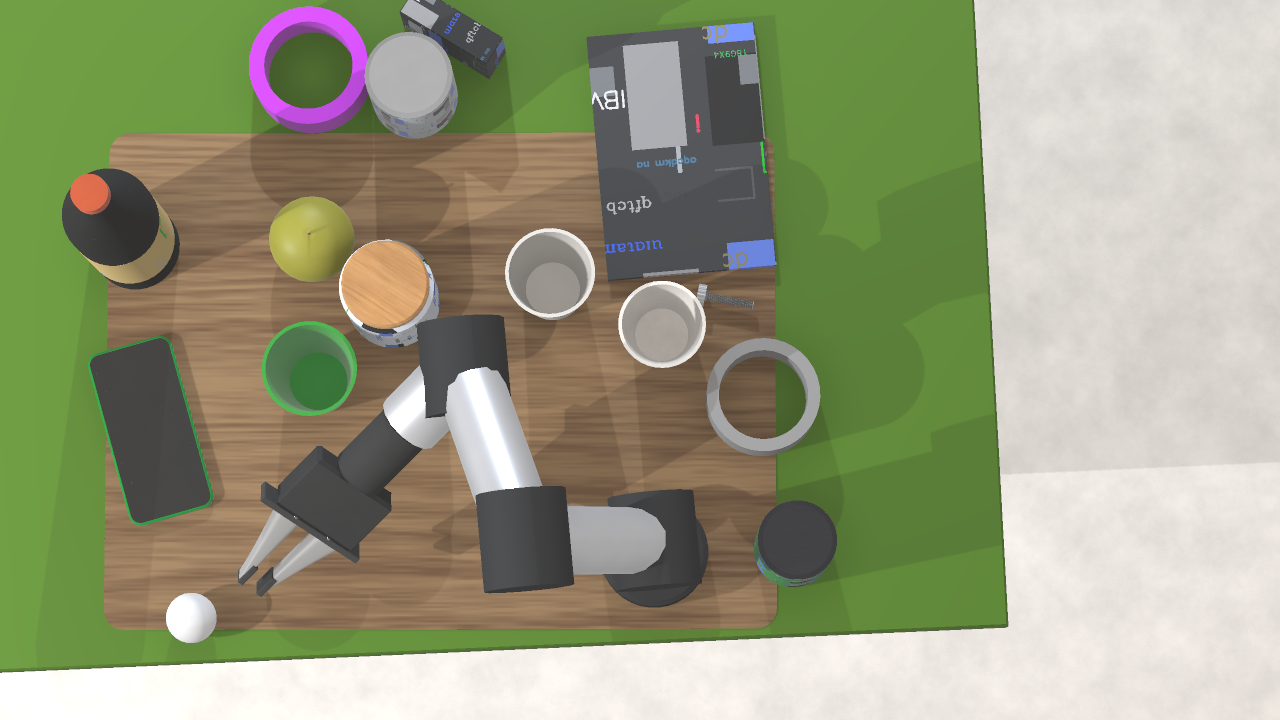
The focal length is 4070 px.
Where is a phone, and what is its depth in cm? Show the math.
Position in the image: (150, 430)
Opposite edges: (127, 345), (174, 516)
Size in pixels = √((174 − 127)² + (516 − 345)²) = 177 px
Physical size ≈ 15.3 cm
Depth = focal length × physical size / size in pixels = 4070 × 15.3 / 177 = 351.8 cm
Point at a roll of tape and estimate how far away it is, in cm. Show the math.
Position in the image: (293, 28)
Opposite edges: (249, 69), (364, 69)
Size in pixels = 364 − 249 = 115 px
Physical size ≈ 9.9 cm
Depth = focal length × physical size / size in pixels = 4070 × 9.9 / 115 = 350.4 cm
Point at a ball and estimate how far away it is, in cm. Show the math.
Position in the image: (191, 618)
Opposite edges: (166, 618), (216, 618)
Size in pixels = 216 − 166 = 50 px
Physical size ≈ 4.2 cm
Depth = focal length × physical size / size in pixels = 4070 × 4.2 / 50 = 341.9 cm
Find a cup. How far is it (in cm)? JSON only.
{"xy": [550, 273], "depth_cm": 351.5}
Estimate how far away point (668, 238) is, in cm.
351.2
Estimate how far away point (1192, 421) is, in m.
4.311
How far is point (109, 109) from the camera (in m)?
3.536
